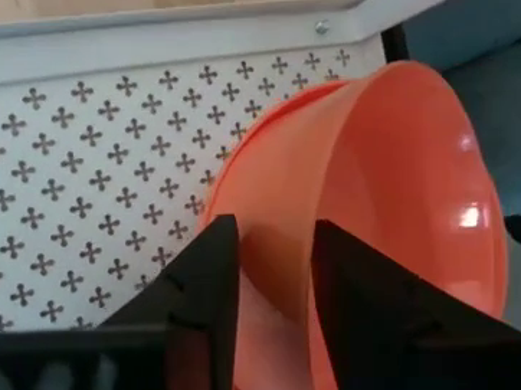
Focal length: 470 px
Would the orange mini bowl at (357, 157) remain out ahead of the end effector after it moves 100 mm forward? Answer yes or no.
No.
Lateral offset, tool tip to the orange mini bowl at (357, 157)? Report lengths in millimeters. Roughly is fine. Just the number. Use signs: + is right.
32
